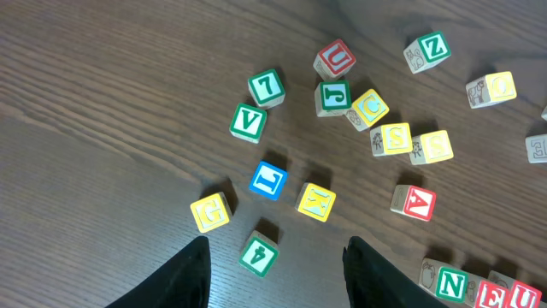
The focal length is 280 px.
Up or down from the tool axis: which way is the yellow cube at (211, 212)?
You'd move down.
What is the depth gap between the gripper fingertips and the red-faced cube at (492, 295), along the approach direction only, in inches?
Close to 4in.
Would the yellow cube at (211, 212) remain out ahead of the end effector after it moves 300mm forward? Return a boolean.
false
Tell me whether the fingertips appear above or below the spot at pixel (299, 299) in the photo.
The fingertips appear above the spot at pixel (299, 299) in the photo.
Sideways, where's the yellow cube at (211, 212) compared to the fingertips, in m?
Close to 0.06m to the left.
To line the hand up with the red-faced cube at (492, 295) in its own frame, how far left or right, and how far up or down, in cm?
It's 22cm to the right and 17cm down.
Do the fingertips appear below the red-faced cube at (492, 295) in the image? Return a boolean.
False.
